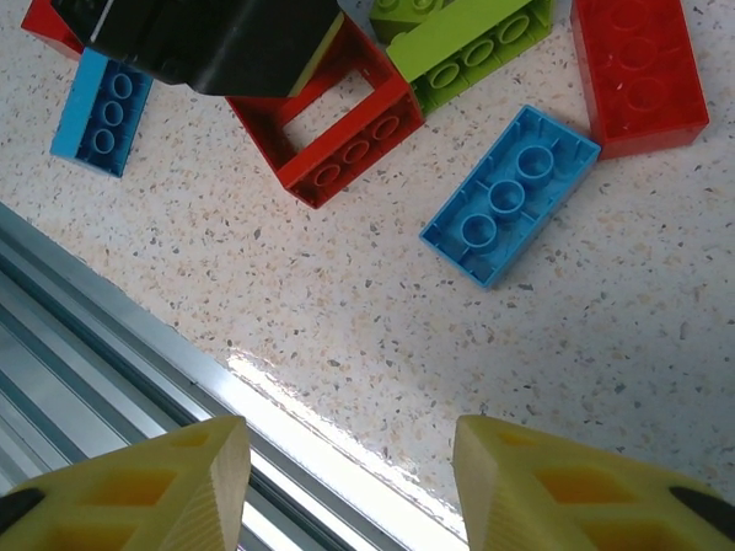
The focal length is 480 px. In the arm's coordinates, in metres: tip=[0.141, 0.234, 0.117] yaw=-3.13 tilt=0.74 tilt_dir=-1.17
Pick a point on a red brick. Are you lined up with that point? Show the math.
Red brick: pixel (637, 60)
Where the gripper would land if lowered straight down: (440, 401)
Gap right in the picture ≈ 0.080 m
Gap up in the picture ≈ 0.119 m
Picture right, in the arm's axes = (cos(yaw), sin(yaw)) = (cos(-3.13), sin(-3.13)) = (-1.000, -0.012)
Picture up, in the arm's axes = (-sin(yaw), cos(yaw)) = (0.012, -1.000)
Move = gap right × picture right + gap up × picture up = 0.080 × (-1.000, -0.012) + 0.119 × (0.012, -1.000) = (-0.079, -0.120) m
Goal = tip + move = (0.141, 0.234) + (-0.079, -0.120) = (0.062, 0.114) m
Distance to move = √((-0.079)² + (-0.120)²) = 0.144 m
Lined up (within 0.02 m)? 0.144 ≥ 0.02, so no
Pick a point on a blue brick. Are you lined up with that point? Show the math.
Blue brick: pixel (510, 196)
Where the gripper would land if lowered straight down: (440, 401)
Gap right in the picture ≈ 0.034 m
Gap up in the picture ≈ 0.077 m
Picture right, in the arm's axes = (cos(yaw), sin(yaw)) = (cos(-3.13), sin(-3.13)) = (-1.000, -0.012)
Picture up, in the arm's axes = (-sin(yaw), cos(yaw)) = (0.012, -1.000)
Move = gap right × picture right + gap up × picture up = 0.034 × (-1.000, -0.012) + 0.077 × (0.012, -1.000) = (-0.033, -0.077) m
Goal = tip + move = (0.141, 0.234) + (-0.033, -0.077) = (0.108, 0.157) m
Distance to move = √((-0.033)² + (-0.077)²) = 0.084 m
Lined up (within 0.02 m)? 0.084 ≥ 0.02, so no
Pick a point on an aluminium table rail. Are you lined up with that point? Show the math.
Aluminium table rail: pixel (97, 317)
Where the gripper would land if lowered straight down: (440, 401)
Gap right in the picture ≈ -0.187 m
Gap up in the picture ≈ 0.042 m
Picture right, in the arm's axes = (cos(yaw), sin(yaw)) = (cos(-3.13), sin(-3.13)) = (-1.000, -0.012)
Picture up, in the arm's axes = (-sin(yaw), cos(yaw)) = (0.012, -1.000)
Move = gap right × picture right + gap up × picture up = -0.187 × (-1.000, -0.012) + 0.042 × (0.012, -1.000) = (0.188, -0.040) m
Goal = tip + move = (0.141, 0.234) + (0.188, -0.040) = (0.329, 0.194) m
Distance to move = √(0.188² + (-0.040)²) = 0.192 m
Lined up (within 0.02 m)? 0.192 ≥ 0.02, so no
